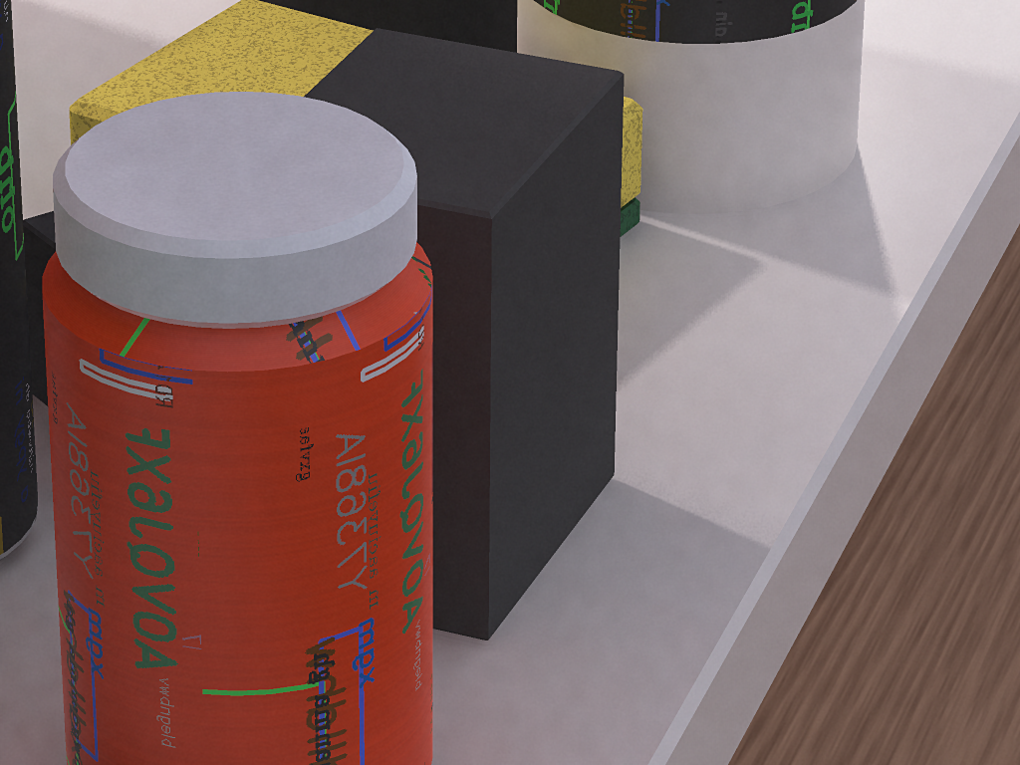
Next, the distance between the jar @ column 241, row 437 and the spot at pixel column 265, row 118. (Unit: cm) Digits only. 5.7
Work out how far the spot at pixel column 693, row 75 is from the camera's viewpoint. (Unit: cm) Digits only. 87.5
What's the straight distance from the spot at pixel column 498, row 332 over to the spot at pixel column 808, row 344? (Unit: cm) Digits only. 14.1
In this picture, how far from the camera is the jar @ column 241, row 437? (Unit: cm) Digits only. 63.4
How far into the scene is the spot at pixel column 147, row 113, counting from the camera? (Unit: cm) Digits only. 66.1
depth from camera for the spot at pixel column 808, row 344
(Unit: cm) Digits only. 84.1
